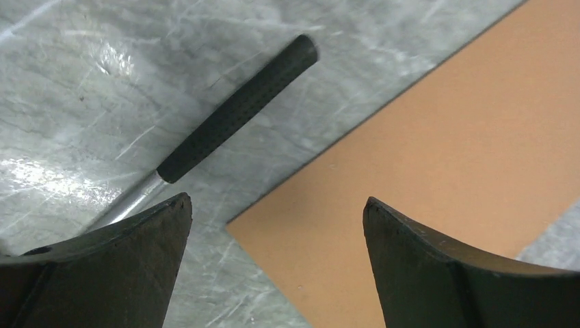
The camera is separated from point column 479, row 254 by 0.079 meters.
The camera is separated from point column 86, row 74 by 0.159 meters.
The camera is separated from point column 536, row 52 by 0.286 meters.
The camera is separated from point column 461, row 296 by 0.065 meters.
